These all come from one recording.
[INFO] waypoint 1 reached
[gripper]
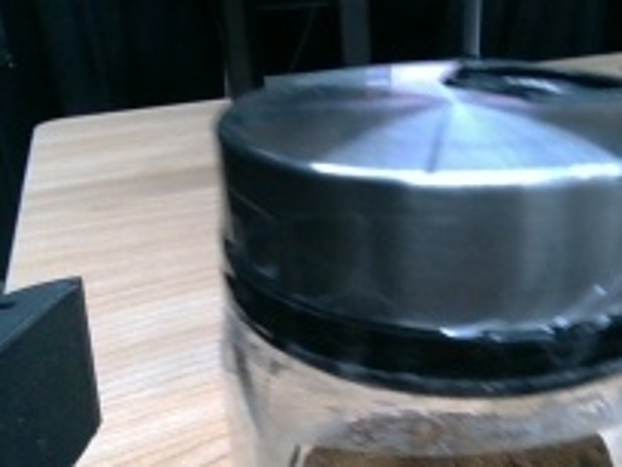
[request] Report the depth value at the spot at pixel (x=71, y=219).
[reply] 390 mm.
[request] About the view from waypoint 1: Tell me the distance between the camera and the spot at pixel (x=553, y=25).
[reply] 2245 mm.
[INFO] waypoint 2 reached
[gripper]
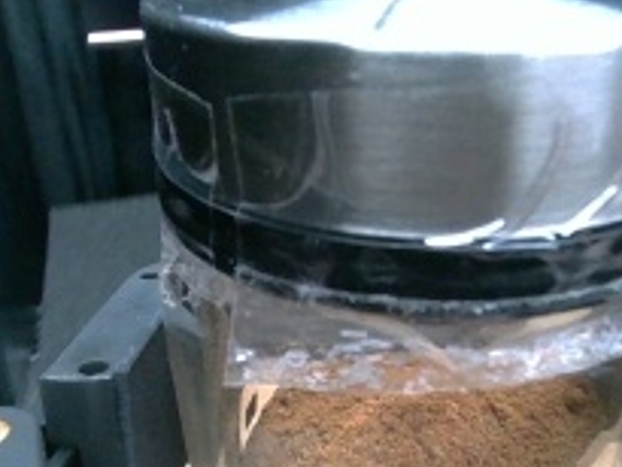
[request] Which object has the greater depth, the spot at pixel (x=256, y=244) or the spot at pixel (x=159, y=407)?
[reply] The spot at pixel (x=159, y=407).
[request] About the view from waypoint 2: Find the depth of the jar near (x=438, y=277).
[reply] 57 mm.
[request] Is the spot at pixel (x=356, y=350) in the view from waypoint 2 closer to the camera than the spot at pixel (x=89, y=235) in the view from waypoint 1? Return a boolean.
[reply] True
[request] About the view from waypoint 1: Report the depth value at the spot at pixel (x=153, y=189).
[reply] 429 mm.
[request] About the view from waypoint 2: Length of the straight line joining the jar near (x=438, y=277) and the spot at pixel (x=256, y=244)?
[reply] 17 mm.
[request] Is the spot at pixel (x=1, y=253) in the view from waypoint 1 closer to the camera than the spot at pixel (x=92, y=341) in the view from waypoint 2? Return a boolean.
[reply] False
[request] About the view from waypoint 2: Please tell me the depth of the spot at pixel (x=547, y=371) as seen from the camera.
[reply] 60 mm.
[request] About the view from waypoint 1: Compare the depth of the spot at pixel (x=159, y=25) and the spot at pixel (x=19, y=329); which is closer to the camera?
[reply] The spot at pixel (x=19, y=329).
